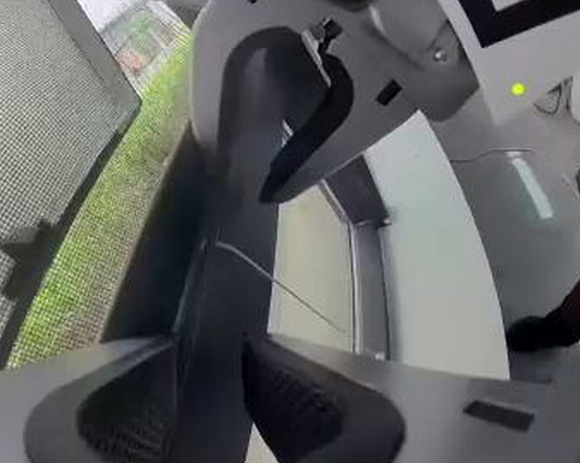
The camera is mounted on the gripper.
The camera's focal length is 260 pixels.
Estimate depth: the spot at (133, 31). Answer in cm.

Roughly 34.5 centimeters.

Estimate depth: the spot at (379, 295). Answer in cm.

Roughly 77.3 centimeters.

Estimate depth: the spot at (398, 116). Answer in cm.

Roughly 11.3 centimeters.

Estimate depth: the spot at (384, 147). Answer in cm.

Roughly 103.8 centimeters.

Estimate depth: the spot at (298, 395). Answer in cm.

Roughly 7.3 centimeters.

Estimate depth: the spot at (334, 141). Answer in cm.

Roughly 12.5 centimeters.

